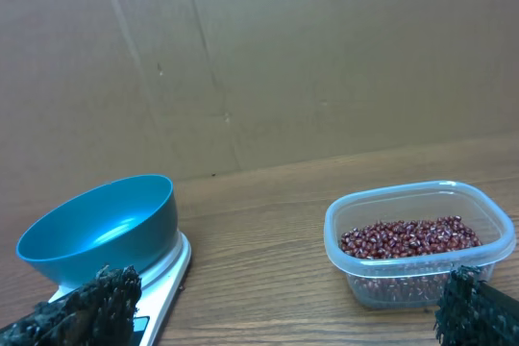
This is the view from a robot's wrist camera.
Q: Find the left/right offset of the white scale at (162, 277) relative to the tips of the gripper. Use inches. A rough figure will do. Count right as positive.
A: -6
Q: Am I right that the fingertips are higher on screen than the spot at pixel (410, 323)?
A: yes
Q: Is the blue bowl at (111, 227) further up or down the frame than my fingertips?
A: up
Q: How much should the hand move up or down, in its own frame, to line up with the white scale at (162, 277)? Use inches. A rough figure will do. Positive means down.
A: 7
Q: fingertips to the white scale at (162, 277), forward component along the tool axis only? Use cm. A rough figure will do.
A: 20
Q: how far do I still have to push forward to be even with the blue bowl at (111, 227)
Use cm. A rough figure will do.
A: 28
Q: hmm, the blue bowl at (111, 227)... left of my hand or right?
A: left
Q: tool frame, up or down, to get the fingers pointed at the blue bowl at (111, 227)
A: down
